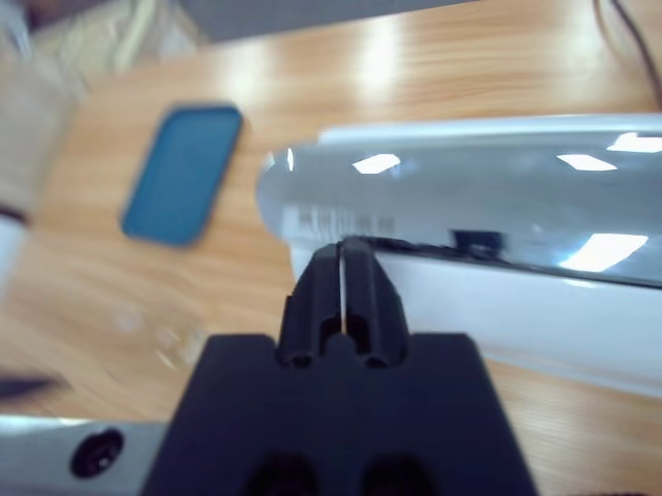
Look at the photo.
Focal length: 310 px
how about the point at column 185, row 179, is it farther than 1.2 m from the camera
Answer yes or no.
no
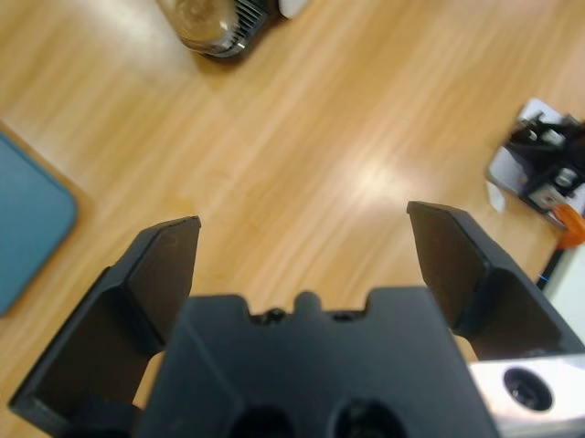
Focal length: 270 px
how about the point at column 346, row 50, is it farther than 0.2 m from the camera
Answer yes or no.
yes
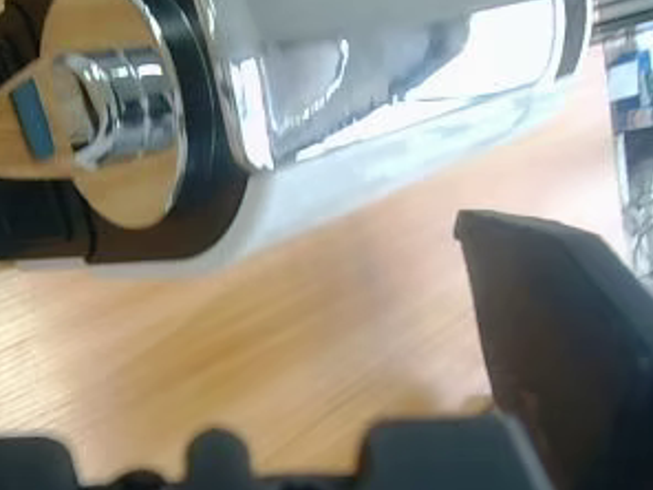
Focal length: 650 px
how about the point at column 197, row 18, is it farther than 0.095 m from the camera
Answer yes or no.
yes
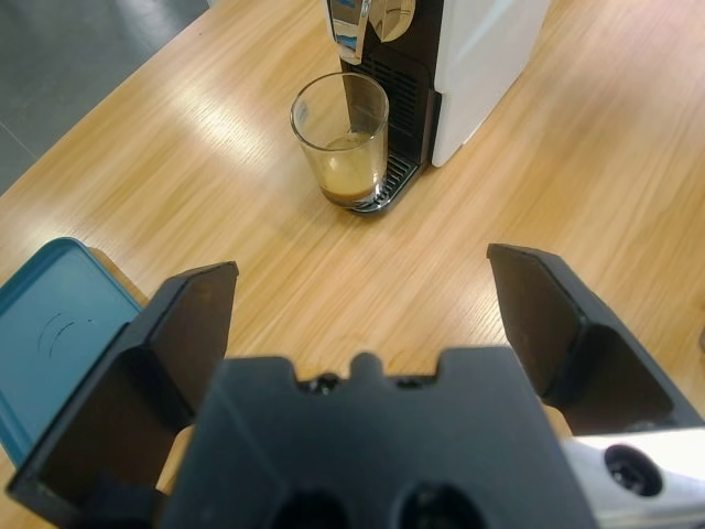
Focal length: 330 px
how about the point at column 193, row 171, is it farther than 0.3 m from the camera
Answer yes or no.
yes
